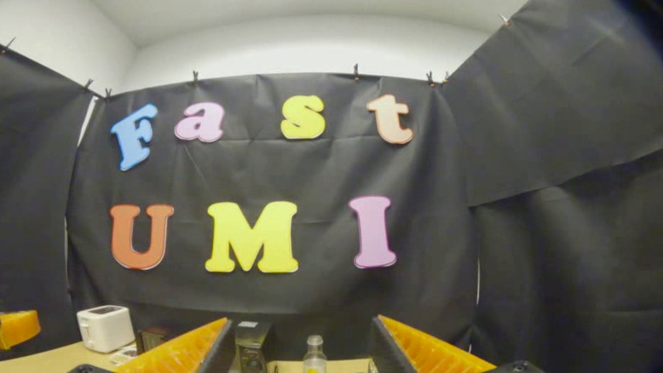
the spot at [515, 172] or the spot at [294, 103] in front: spot at [515, 172]
measured distance the spot at [99, 199] to the spot at [457, 106] (cm): 188
spatial distance the spot at [193, 142] to the spot at [294, 103] (cm): 53
farther from camera (the spot at [457, 106] vs the spot at [99, 199]): spot at [457, 106]
the spot at [197, 132] camera range (cm): 115
